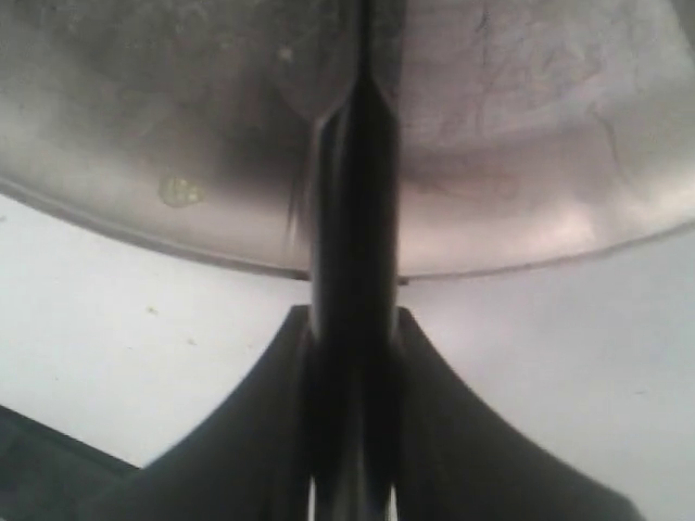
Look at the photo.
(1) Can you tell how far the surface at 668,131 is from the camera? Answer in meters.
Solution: about 0.113 m
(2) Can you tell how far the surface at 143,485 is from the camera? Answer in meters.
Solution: about 0.063 m
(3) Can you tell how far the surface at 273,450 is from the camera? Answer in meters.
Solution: about 0.070 m
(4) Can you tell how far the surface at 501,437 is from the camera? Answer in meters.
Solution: about 0.072 m
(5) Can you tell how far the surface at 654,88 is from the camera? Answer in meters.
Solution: about 0.107 m
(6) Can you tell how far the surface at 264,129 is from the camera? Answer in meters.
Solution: about 0.112 m
